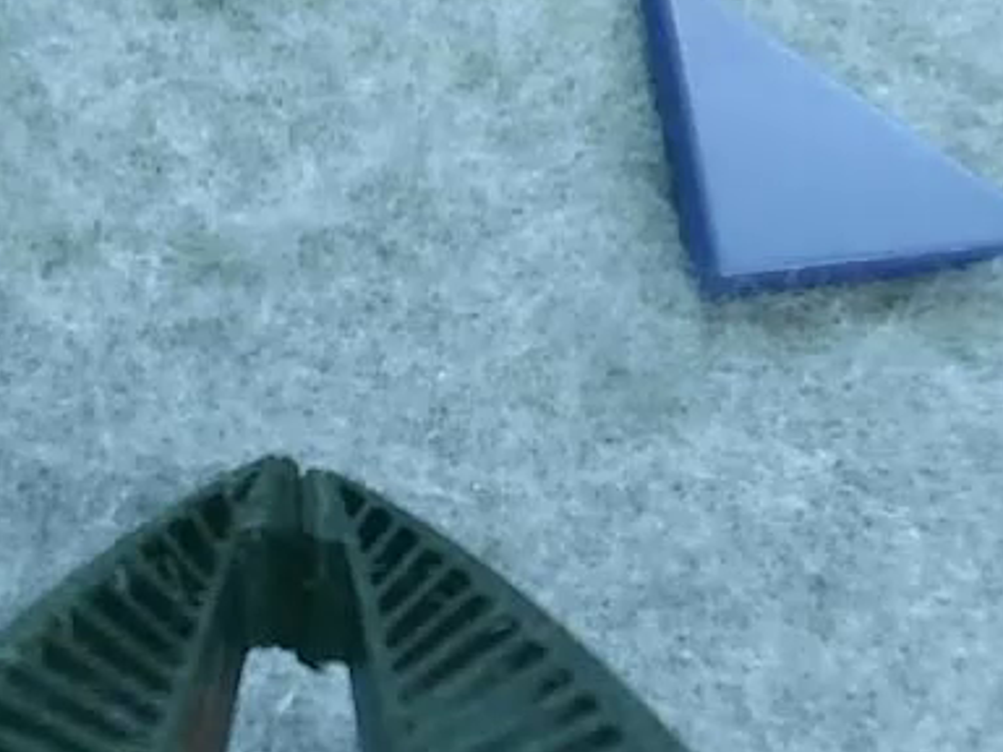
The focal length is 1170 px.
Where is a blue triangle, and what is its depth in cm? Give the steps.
Position in the image: (805, 186)
Opposite edges: (724, 294), (861, 97)
Size in the image = √((861 − 724)² + (294 − 97)²) = 240 px
Actual size ≈ 3.3 cm
Distance from the camera = focal length × actual size / size in the image = 1170 × 3.3 / 240 = 16.1 cm
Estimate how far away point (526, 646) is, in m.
0.098
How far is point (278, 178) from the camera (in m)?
0.158
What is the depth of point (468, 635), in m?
0.099
